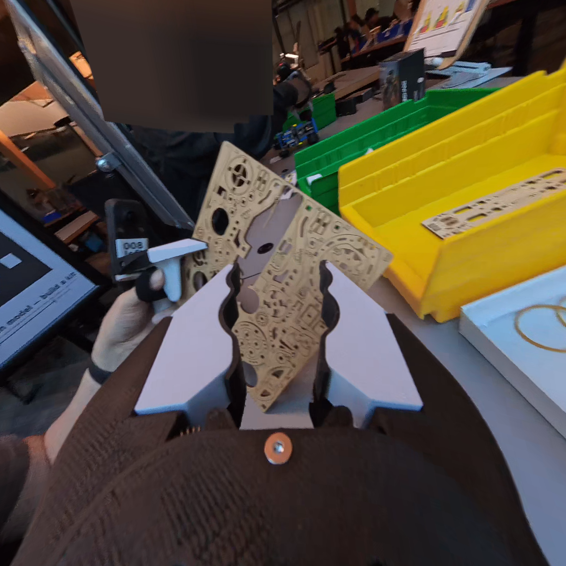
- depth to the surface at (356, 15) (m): 3.900
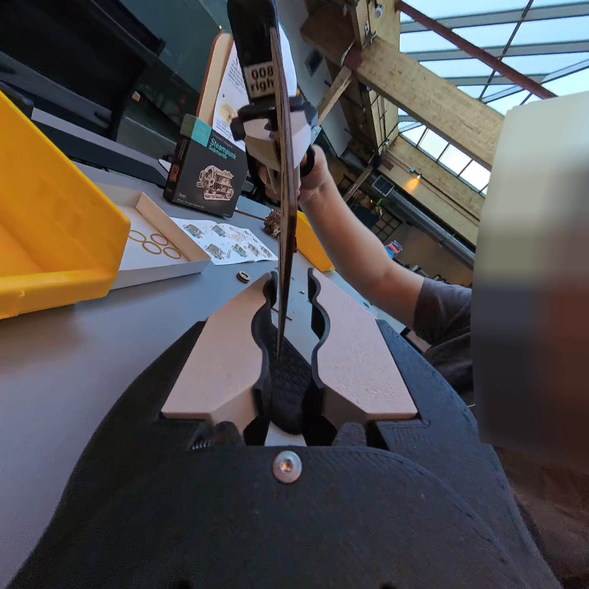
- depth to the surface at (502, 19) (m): 4.102
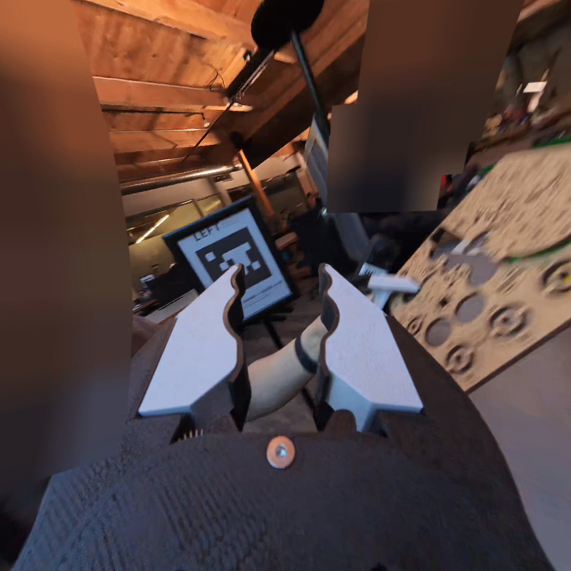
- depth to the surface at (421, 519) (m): 0.041
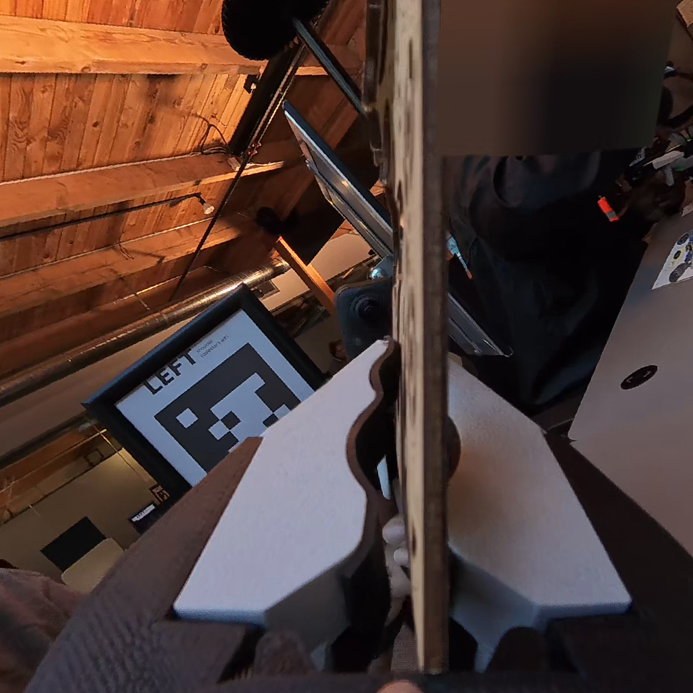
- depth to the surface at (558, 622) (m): 0.056
